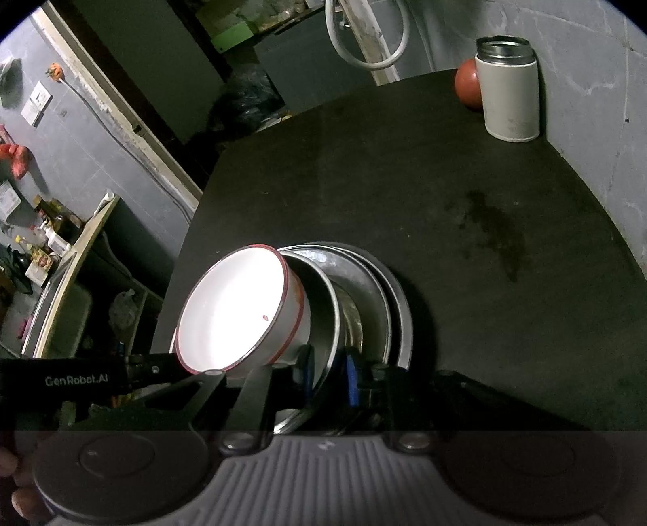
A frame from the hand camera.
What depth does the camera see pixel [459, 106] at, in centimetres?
33 cm
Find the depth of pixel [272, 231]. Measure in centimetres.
32 cm
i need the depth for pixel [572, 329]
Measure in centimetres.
15 cm
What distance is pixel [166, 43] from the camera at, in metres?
1.18 m
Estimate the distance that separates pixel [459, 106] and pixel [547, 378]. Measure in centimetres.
35 cm
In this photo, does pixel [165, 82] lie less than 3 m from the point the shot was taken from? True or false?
true
